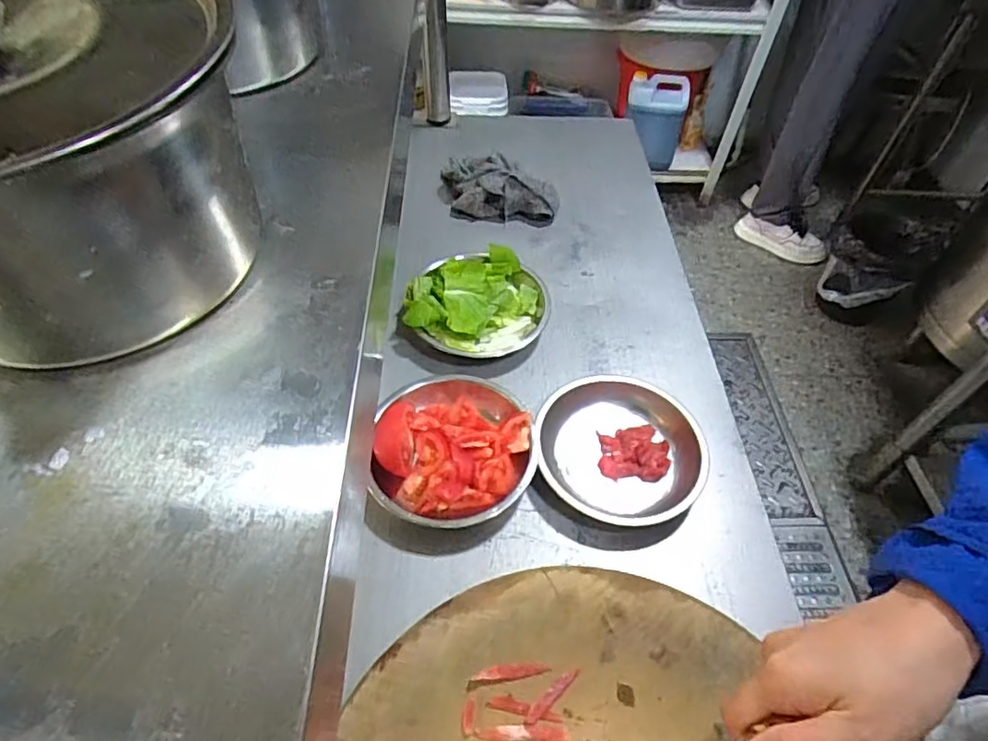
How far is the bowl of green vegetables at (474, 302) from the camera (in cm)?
62.5
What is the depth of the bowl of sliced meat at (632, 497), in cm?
53.3
